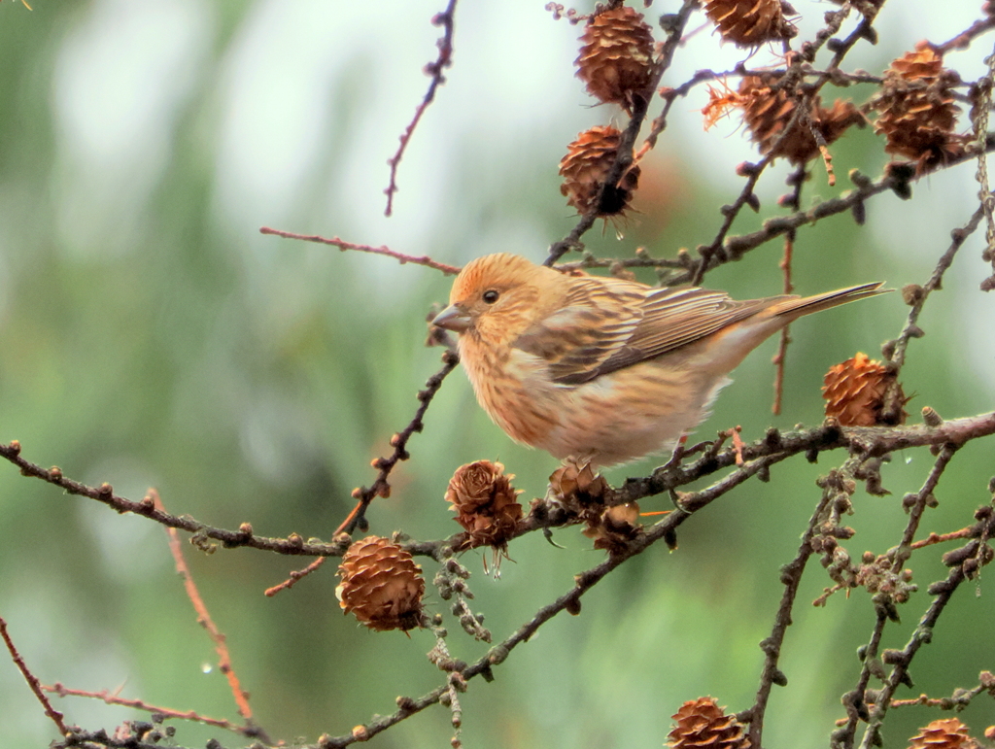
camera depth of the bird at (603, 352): 22 inches
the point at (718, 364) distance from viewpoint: 21 inches
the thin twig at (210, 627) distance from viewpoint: 17 inches
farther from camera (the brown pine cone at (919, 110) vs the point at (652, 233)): the point at (652, 233)
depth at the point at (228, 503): 22 inches
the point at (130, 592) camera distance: 21 inches
